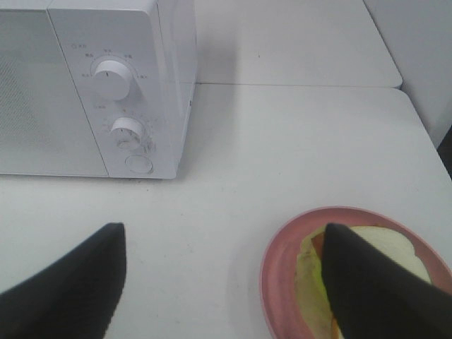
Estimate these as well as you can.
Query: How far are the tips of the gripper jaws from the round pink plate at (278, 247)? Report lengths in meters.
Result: Something like 0.314 meters.
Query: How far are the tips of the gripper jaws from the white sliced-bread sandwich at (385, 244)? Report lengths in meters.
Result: Something like 0.320 meters.
